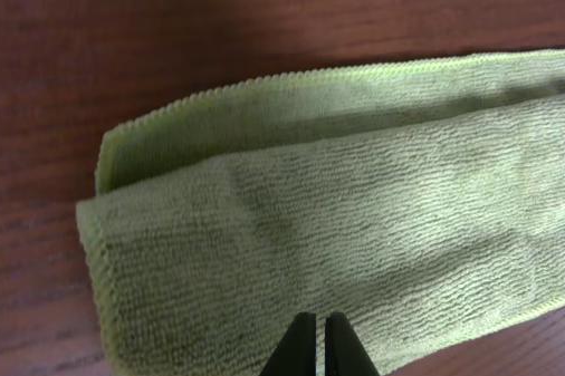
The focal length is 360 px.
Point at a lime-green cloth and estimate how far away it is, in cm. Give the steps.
Pixel: (410, 195)
Opposite edges: (364, 67), (412, 359)
Size in the image = sqrt((412 - 364)^2 + (359 - 67)^2) = 296 px
Physical size ≈ 10.8 cm
Depth = focal length * physical size / size in the image = 360 * 10.8 / 296 = 13.1 cm
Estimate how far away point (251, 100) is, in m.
0.12
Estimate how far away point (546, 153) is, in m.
0.15
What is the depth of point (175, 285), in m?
0.09
